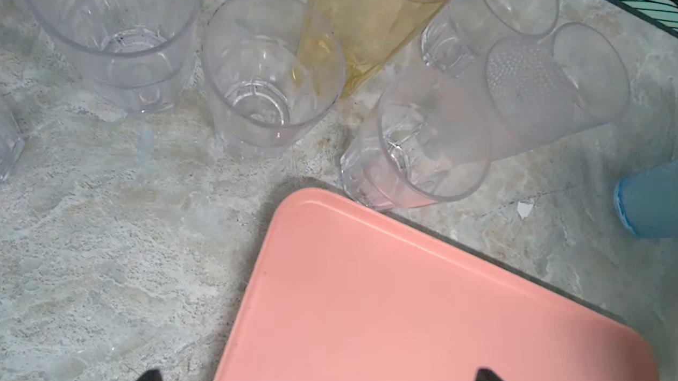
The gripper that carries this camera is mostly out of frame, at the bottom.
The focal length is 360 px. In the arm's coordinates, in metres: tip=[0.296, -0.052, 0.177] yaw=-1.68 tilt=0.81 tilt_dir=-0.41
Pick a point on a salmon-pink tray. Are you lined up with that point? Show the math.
Salmon-pink tray: pixel (374, 318)
Going straight down, the gripper lands at: (246, 326)
Offset right in the image ≈ 0.096 m
Offset up in the image ≈ 0.003 m
Image right, in the arm's axes = (cos(yaw), sin(yaw)) = (cos(-1.68), sin(-1.68)) = (-0.109, -0.994)
Image up, in the arm's axes = (-sin(yaw), cos(yaw)) = (0.994, -0.109)
Move = offset right · image right + offset up · image up = 0.096 · (-0.109, -0.994) + 0.003 · (0.994, -0.109) = (-0.007, -0.096) m
Target = tip + move = (0.296, -0.052) + (-0.007, -0.096) = (0.289, -0.148) m
Distance to move = √((-0.007)² + (-0.096)²) = 0.096 m
Lined up (within 0.02 m)? 0.096 ≥ 0.02, so no
